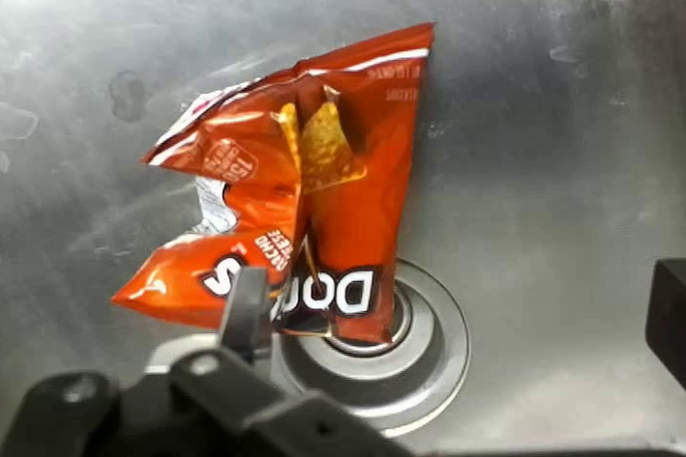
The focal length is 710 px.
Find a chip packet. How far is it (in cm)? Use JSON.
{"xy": [287, 142], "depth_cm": 27.8}
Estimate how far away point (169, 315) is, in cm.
30.9
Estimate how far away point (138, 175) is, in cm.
34.7
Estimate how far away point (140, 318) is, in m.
0.38
